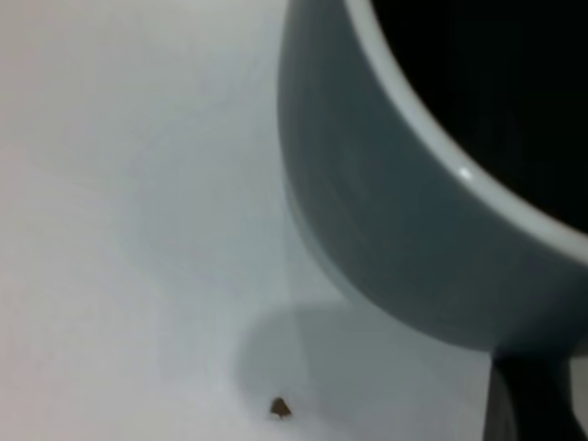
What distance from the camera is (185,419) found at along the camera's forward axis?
0.535 ft

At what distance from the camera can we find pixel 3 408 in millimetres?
160

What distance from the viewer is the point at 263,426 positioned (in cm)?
16.4

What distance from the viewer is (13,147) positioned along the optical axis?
0.565 feet

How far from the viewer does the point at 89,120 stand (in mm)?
175

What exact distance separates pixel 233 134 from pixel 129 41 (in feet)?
0.121

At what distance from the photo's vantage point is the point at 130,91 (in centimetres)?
17.6

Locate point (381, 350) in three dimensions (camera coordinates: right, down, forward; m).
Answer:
(0.022, 0.032, 0.168)

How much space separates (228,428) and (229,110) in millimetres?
80

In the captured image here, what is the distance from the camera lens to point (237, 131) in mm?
176

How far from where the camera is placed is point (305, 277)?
0.170m

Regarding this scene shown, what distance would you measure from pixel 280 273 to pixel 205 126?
0.043m

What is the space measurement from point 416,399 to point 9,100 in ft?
0.414

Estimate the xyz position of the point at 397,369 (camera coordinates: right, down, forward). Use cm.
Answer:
(2.6, 3.7, 16.7)

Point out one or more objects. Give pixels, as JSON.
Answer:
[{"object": "coffee", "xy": [531, 72]}, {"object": "cup", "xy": [398, 204]}]
